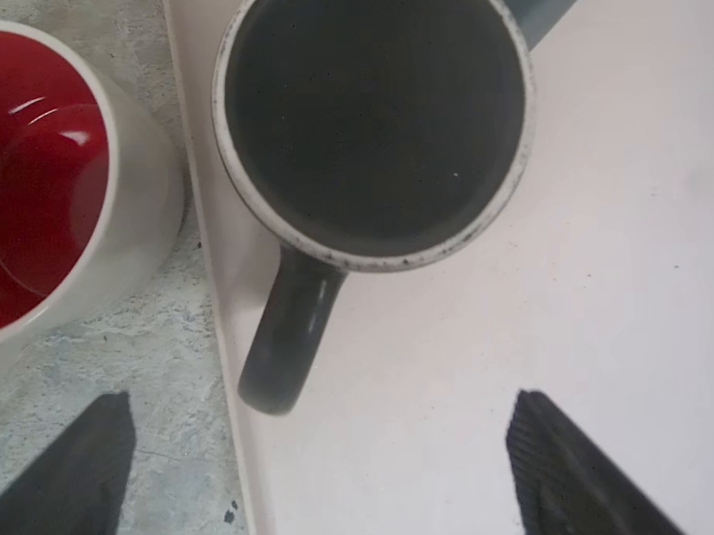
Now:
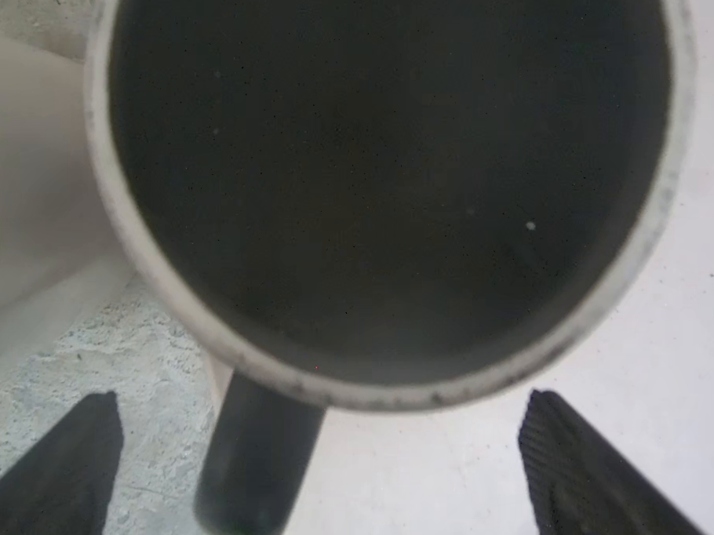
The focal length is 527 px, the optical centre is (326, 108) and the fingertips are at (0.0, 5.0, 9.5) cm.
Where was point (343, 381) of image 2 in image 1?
[354, 254]
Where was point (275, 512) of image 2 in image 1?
[294, 378]
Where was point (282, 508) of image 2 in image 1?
[298, 378]
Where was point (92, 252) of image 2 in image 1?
[148, 231]
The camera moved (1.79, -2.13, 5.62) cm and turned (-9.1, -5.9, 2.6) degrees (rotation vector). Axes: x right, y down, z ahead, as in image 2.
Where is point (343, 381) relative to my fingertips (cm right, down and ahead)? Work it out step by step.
Same point in image 1: (354, 254)
Lens distortion: small
Without the rotation = (354, 254) rotated by (9.1, 5.9, -2.6) degrees = (412, 165)
Shift in y = 165 − 381 = -216 px
Pixels from centre = 165 − 108 = 57 px
Depth = (focal length × move down − pixels from centre × move ahead) ÷ shift = (527 × (-2.13) − 57 × 5.62) ÷ (-216) = (-1122.51 − 320.34) ÷ (-216) = -1442.85 ÷ (-216) = 6.7 cm
Right of the camera ≈ 0.2 cm
Down from the camera ≈ 3.2 cm
Offset = (right, down, depth) − fingertips = (0.2, 3.2, 6.7) − (0.0, 5.0, 9.5) = (0.2, -1.8, -2.8) cm
Would closing now pinch that exact spot? no
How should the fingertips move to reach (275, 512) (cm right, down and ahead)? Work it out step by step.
Same point in image 1: (294, 378)
Lens distortion: small
Without the rotation = (294, 378) rotated by (9.1, 5.9, -2.6) degrees = (358, 279)
Shift in y = 279 − 512 = -233 px
Pixels from centre = 279 − 108 = 171 px
Depth = (focal length × move down − pixels from centre × move ahead) ÷ shift = (527 × (-2.13) − 171 × 5.62) ÷ (-233) = (-1122.51 − 961.02) ÷ (-233) = -2083.53 ÷ (-233) = 8.9 cm
Right of the camera ≈ -0.8 cm
Down from the camera ≈ 6.4 cm
Offset = (right, down, depth) − fingertips = (-0.8, 6.4, 8.9) − (0.0, 5.0, 9.5) = (-0.8, 1.4, -0.6) cm
Would closing now pinch that exact spot? yes
